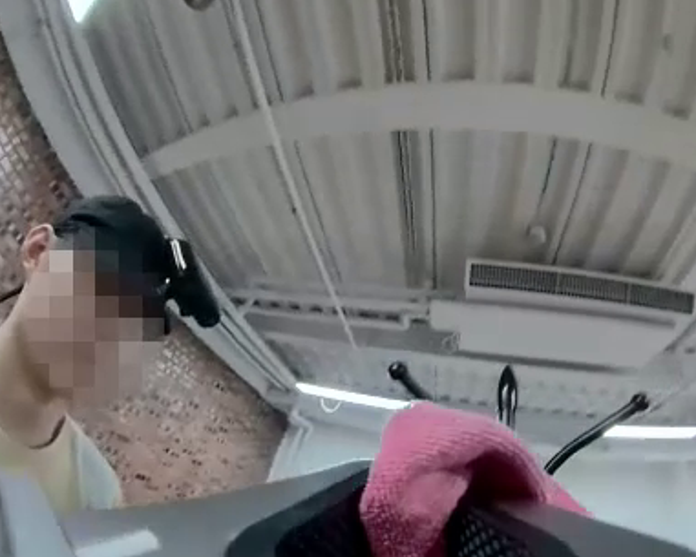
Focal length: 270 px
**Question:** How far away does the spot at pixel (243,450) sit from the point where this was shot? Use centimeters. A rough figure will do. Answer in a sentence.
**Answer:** The camera is separated from the spot at pixel (243,450) by 289 cm.

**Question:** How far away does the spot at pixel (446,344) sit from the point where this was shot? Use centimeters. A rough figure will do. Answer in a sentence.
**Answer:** The camera is separated from the spot at pixel (446,344) by 161 cm.

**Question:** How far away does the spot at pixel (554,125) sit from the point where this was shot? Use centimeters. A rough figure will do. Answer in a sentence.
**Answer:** The camera is separated from the spot at pixel (554,125) by 77 cm.

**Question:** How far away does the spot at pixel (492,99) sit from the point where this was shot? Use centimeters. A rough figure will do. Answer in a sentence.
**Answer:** The camera is separated from the spot at pixel (492,99) by 82 cm.

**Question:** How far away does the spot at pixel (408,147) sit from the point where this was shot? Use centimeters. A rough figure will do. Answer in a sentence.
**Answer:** The camera is separated from the spot at pixel (408,147) by 130 cm.

